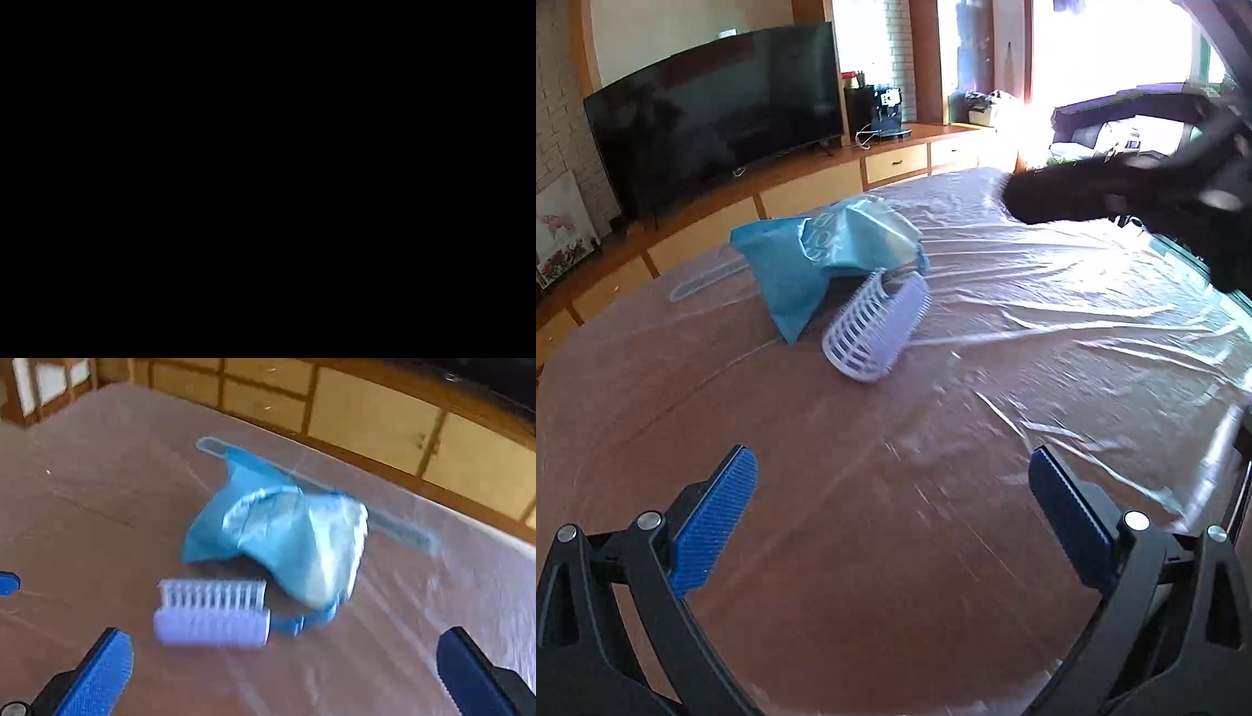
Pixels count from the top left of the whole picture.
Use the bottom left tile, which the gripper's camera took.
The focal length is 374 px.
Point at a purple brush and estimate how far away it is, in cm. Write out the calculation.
Position in the image: (212, 618)
Edges: (154, 612), (271, 614)
Apparent size = √((271 − 154)² + (614 − 612)²) = 117 px
True size ≈ 7.0 cm
Distance from the camera = focal length × true size / apparent size = 374 × 7.0 / 117 = 22.4 cm
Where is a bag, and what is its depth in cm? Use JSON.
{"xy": [288, 541], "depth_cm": 24.9}
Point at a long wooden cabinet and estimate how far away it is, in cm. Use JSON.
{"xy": [366, 408], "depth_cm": 154.9}
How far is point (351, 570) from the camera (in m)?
0.25
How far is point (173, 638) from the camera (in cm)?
21.4
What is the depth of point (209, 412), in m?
0.44
